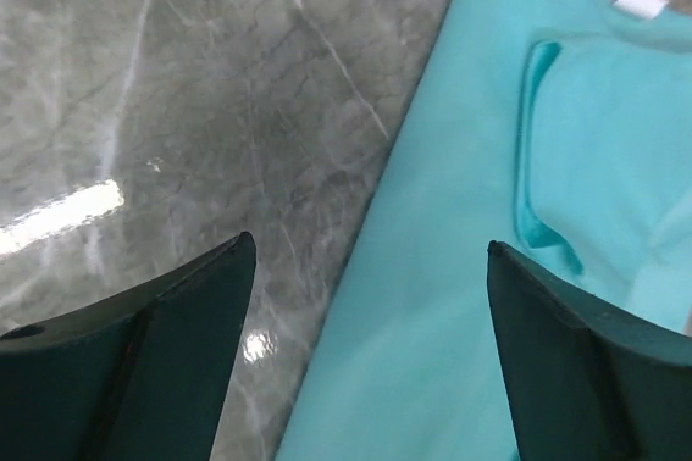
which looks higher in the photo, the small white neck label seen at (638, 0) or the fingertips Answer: the small white neck label seen at (638, 0)
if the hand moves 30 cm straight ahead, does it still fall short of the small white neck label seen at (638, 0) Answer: no
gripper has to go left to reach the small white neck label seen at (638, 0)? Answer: no
